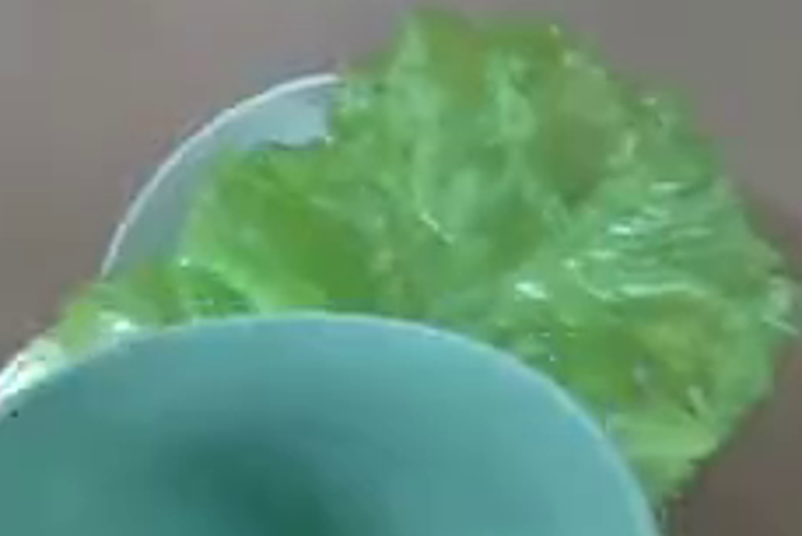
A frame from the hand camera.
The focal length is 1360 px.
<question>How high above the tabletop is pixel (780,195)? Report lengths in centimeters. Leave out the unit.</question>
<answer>0.0</answer>
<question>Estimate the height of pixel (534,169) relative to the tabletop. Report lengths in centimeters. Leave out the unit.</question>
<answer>5.3</answer>
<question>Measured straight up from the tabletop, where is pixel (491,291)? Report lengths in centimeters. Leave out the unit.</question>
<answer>5.6</answer>
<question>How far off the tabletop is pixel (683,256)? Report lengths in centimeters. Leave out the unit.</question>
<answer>6.2</answer>
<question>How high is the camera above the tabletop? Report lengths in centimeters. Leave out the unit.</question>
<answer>28.9</answer>
